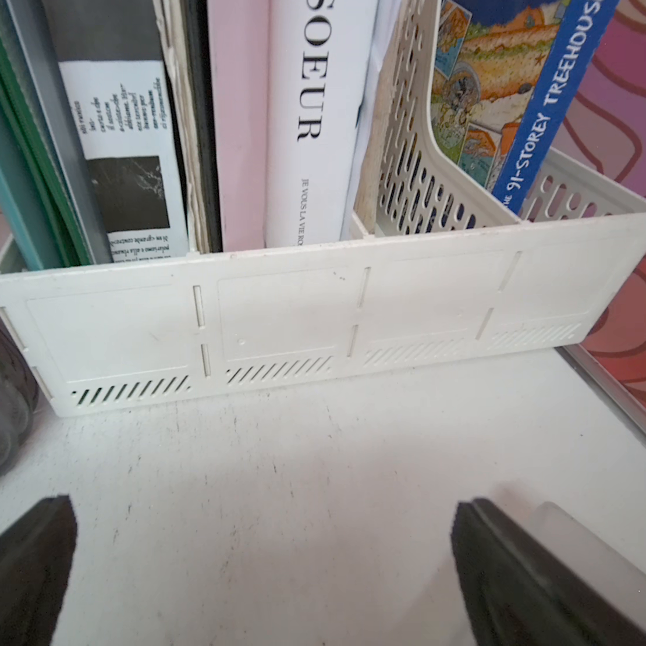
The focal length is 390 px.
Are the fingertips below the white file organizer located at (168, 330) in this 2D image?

Yes.

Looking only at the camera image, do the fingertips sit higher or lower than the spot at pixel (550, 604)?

In the camera image, the fingertips appear higher than the spot at pixel (550, 604).

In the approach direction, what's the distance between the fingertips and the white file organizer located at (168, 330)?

Approximately 4.0 in.

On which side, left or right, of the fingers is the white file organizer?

That's left.

